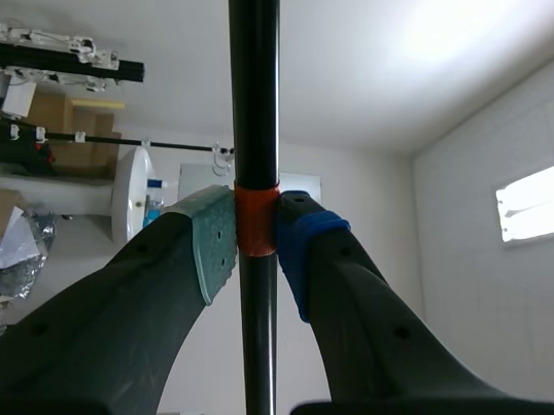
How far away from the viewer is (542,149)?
5.855ft

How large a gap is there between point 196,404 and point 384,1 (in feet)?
7.373

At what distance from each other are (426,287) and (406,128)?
3.565ft

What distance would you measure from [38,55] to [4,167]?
2.724ft

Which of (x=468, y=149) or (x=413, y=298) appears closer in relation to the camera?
(x=468, y=149)

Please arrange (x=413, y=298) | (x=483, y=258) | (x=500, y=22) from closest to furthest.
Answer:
(x=500, y=22), (x=483, y=258), (x=413, y=298)

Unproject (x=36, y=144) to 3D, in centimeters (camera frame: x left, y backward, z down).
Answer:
(115.2, -195.2, -30.2)

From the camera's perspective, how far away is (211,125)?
8.109ft

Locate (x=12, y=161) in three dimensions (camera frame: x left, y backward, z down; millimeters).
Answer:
(1364, -2109, -241)

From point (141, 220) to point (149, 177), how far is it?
0.265 meters

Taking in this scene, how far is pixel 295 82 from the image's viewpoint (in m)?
2.023

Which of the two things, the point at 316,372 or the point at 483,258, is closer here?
the point at 483,258

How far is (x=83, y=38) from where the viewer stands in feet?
5.135

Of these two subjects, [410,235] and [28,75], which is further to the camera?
[410,235]

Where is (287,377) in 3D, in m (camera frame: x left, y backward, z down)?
(-0.067, -2.478, 1.030)

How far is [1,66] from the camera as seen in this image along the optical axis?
166.8cm

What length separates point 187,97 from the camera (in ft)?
7.070

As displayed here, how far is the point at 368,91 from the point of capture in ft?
6.842

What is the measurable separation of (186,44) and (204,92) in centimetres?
39.0

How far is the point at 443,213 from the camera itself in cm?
254.7

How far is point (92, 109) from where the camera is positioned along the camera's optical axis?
89.21 inches

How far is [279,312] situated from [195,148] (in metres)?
1.289

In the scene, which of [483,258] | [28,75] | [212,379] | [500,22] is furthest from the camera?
[212,379]
